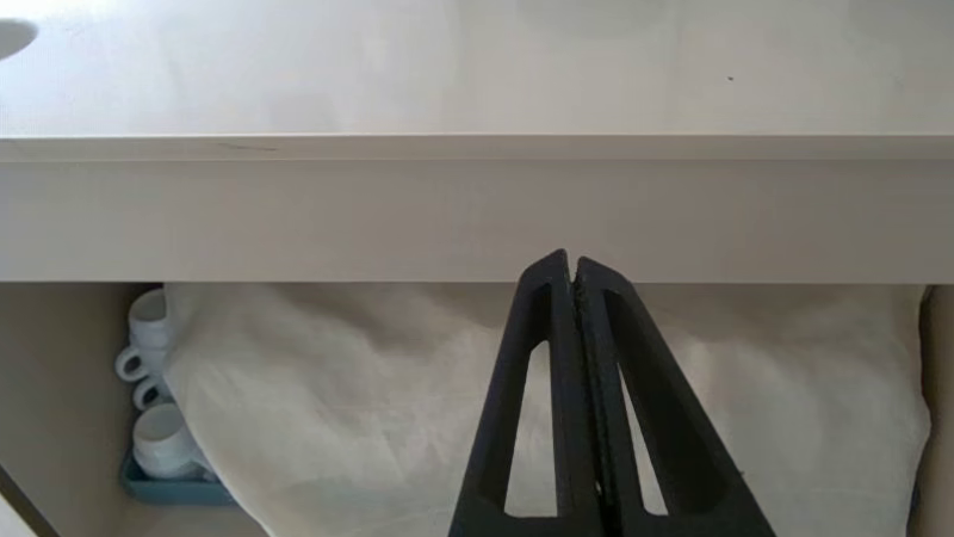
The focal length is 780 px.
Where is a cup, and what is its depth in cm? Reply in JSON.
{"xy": [167, 456], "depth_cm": 76.9}
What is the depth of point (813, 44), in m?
0.448
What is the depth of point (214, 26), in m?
0.493
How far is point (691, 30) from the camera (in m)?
0.466
